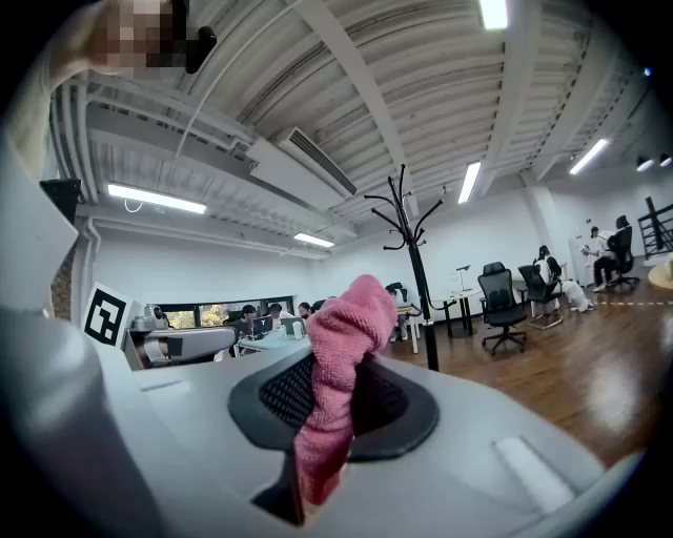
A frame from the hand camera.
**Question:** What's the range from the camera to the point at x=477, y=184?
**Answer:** 258.6 centimetres

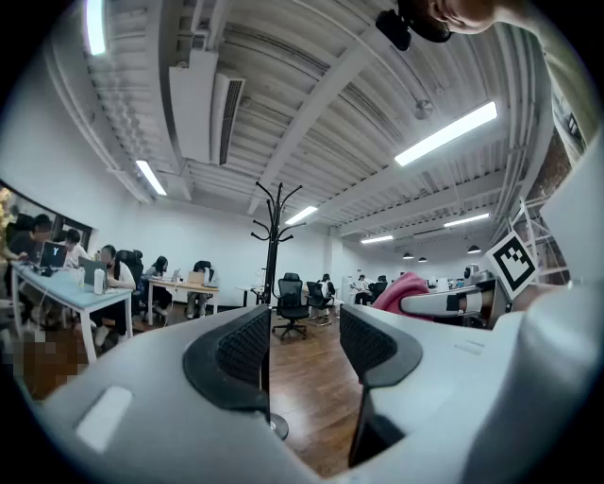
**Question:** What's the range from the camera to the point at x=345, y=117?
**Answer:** 136.7 centimetres

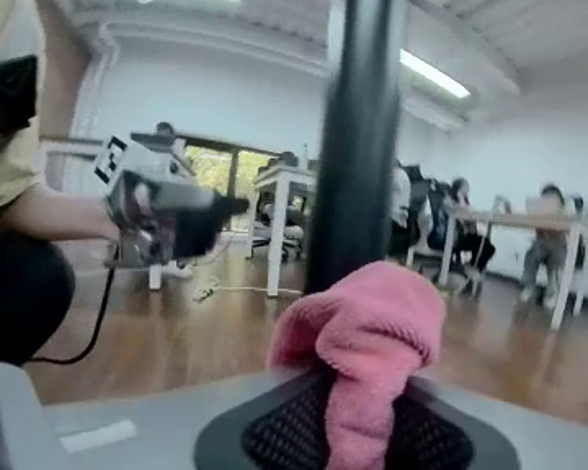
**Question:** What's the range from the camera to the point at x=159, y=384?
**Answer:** 61.7 centimetres

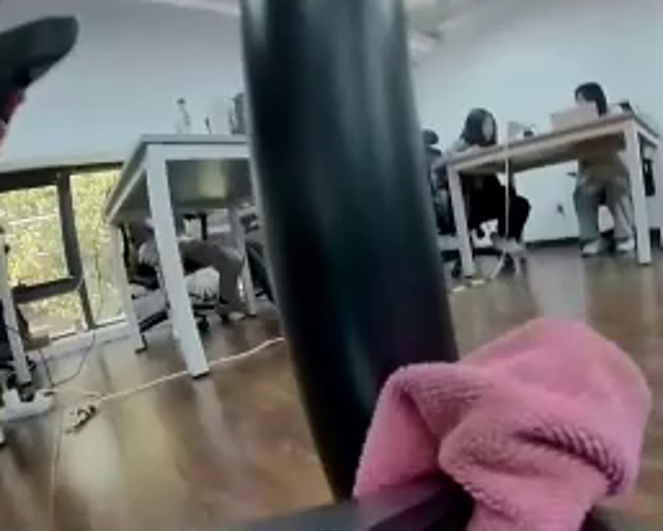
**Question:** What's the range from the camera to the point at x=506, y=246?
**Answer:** 239.3 centimetres

